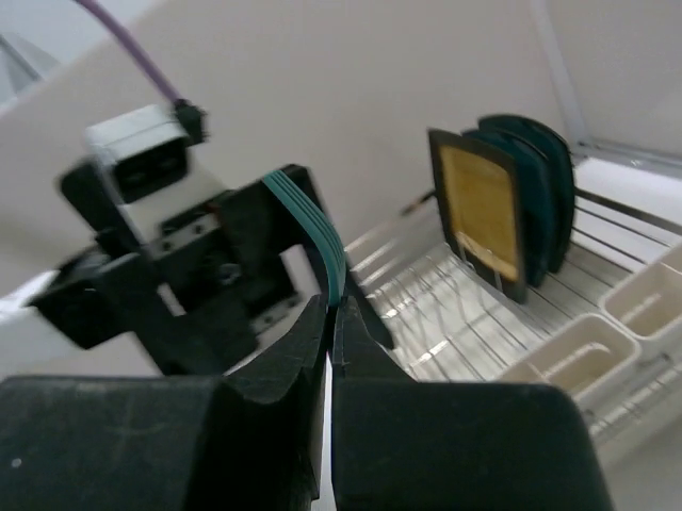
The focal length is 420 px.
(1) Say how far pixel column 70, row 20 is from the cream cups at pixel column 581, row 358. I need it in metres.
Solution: 2.183 m
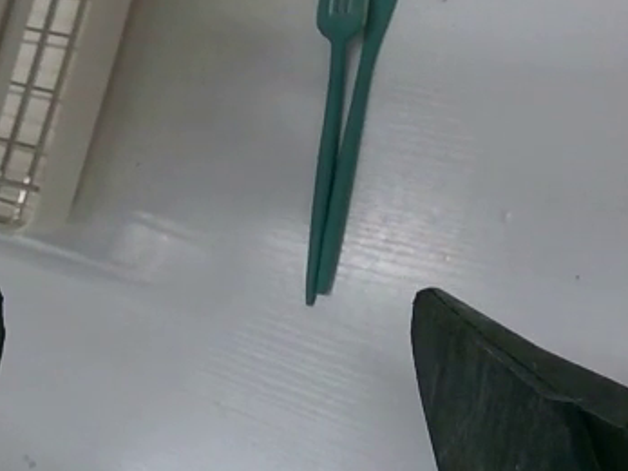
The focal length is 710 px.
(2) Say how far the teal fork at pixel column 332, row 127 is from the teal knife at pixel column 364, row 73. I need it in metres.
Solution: 0.031 m
